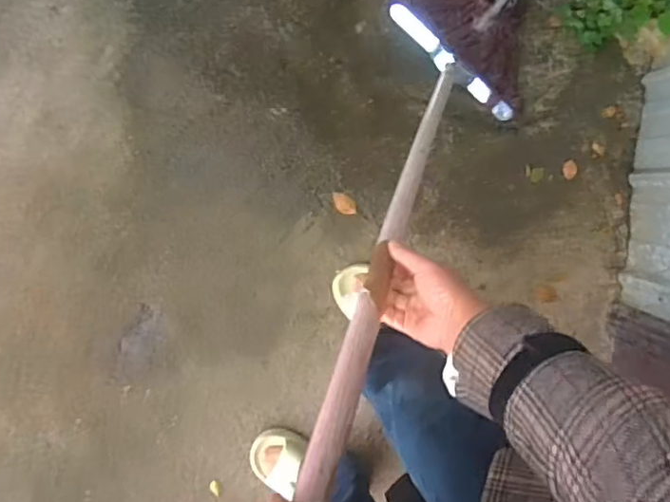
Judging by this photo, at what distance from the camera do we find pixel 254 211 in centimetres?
124.3

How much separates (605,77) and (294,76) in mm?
679

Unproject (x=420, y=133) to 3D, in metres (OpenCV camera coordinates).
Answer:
(0.133, -0.183, 0.904)

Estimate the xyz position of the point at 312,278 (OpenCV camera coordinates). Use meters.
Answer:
(-0.046, 0.056, 1.275)

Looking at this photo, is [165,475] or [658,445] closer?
[658,445]

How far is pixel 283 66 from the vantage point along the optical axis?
1240mm

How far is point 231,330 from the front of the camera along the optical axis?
1269 mm

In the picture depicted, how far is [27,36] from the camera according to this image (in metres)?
1.213

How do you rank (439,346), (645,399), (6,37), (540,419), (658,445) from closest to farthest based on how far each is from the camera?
(658,445)
(645,399)
(540,419)
(439,346)
(6,37)

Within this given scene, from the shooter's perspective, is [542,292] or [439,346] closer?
[439,346]

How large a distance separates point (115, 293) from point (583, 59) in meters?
1.113

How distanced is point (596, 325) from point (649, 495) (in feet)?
3.430

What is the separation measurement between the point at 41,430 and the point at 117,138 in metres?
0.609

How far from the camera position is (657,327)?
113.8 cm

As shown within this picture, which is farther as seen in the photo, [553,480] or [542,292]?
[542,292]

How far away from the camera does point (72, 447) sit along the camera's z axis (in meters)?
1.264

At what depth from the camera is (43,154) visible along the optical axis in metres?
1.217

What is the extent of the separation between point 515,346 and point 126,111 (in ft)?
3.303

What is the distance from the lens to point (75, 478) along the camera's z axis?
49.91 inches

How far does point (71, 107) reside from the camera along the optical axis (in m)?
1.216

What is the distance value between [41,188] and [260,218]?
1.423 feet

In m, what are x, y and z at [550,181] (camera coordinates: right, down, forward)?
(0.477, -0.154, 1.279)

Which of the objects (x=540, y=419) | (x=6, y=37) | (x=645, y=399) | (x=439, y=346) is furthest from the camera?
(x=6, y=37)
